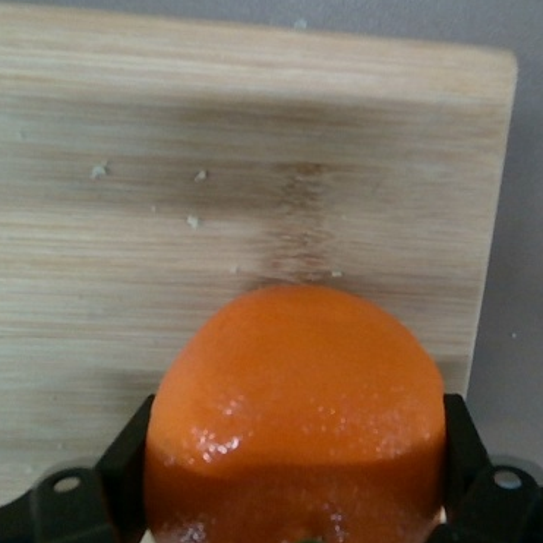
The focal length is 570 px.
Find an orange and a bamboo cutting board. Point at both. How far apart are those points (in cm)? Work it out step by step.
Orange: at (297, 422), depth ≈ 11.4 cm
Bamboo cutting board: at (87, 174), depth ≈ 15.0 cm
Offset in the image plane ≈ 7.8 cm
Depth offset = 15.0 - 11.4 = 3.6 cm
Distance = sqrt(offset in the image plane^2 + depth offset^2) = sqrt(7.8^2 + 3.6^2) = 8.6 cm
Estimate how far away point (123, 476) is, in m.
0.120
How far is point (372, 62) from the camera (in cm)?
15.0
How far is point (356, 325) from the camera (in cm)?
13.4
